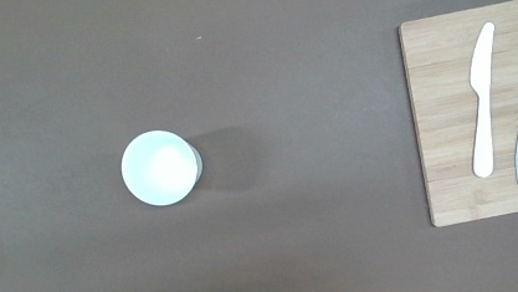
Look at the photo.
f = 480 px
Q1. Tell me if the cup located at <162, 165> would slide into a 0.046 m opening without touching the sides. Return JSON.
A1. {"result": false}

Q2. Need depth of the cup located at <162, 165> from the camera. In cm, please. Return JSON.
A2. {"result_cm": 52.4}

